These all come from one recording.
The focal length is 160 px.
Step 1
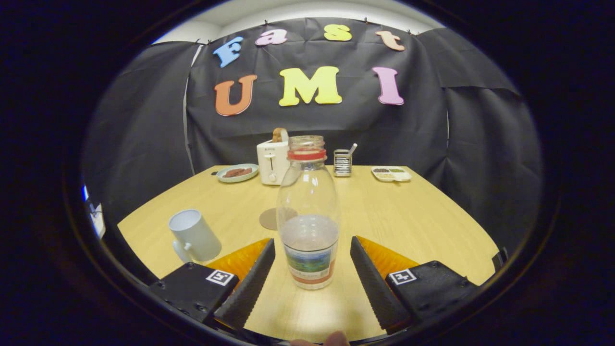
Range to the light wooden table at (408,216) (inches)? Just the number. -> 13.0
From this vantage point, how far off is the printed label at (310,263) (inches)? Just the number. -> 5.8
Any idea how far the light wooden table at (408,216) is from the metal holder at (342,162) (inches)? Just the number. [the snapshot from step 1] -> 13.4
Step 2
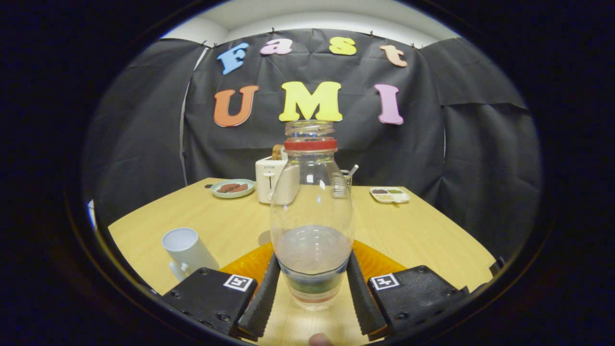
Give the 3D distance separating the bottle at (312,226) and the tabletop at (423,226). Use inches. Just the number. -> 16.8
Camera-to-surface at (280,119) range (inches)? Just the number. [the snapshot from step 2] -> 31.5
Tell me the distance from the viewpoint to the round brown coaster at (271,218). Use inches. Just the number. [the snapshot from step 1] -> 14.1
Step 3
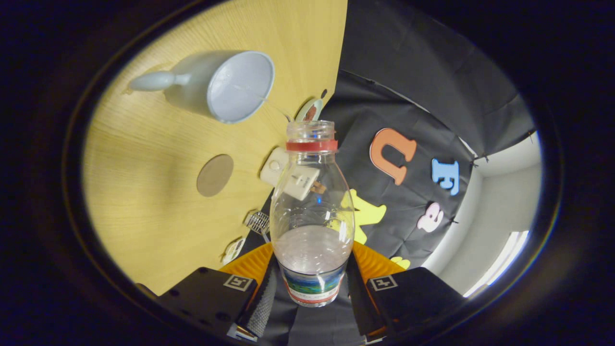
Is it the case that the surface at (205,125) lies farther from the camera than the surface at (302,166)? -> yes
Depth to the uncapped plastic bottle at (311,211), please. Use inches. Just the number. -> 3.6
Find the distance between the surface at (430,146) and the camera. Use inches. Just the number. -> 35.7
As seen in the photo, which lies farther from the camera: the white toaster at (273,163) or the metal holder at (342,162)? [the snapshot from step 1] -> metal holder
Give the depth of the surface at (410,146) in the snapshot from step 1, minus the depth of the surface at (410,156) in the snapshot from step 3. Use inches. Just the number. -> -5.8
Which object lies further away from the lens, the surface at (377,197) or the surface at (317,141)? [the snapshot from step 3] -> surface at (377,197)
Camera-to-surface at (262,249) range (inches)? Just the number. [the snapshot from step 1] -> 4.8
